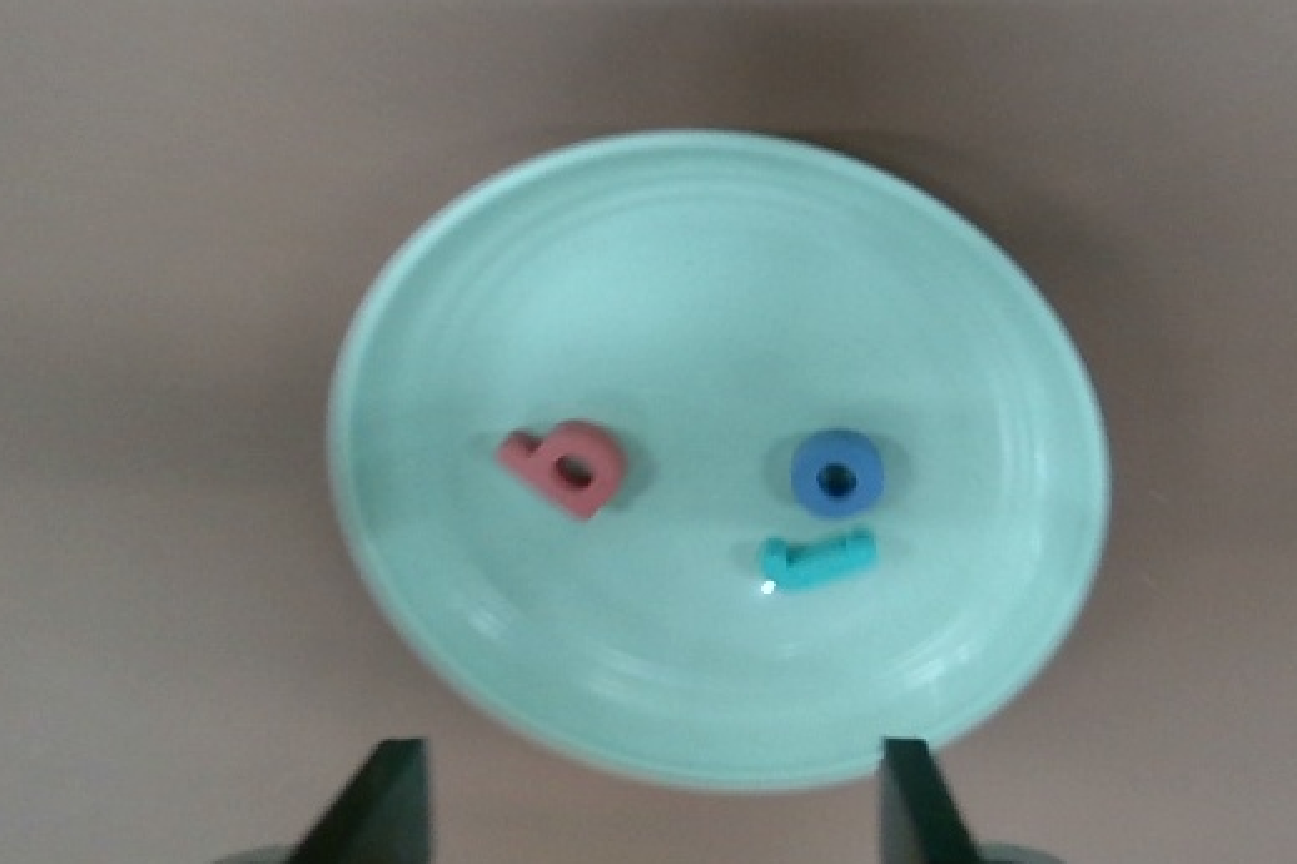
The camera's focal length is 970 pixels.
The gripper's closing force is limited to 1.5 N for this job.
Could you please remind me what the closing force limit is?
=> The closing force limit is 1.5 N.
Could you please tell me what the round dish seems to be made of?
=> Glazed ceramic or smooth plastic
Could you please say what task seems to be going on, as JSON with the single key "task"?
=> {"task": "picking up or placing small letter-shaped pieces on a plate"}
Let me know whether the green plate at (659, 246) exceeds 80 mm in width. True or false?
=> True
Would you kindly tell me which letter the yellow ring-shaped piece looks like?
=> It's blue, and resembles an "o".
